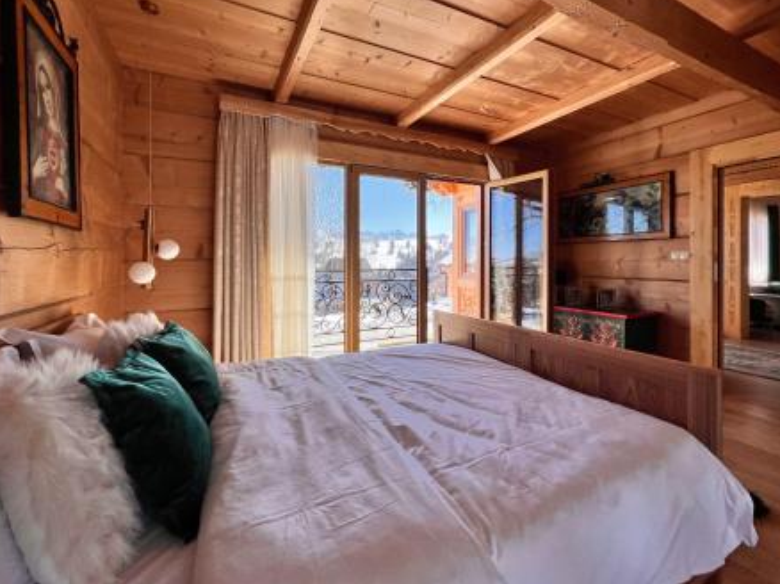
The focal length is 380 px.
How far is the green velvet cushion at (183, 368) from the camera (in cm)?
129.1
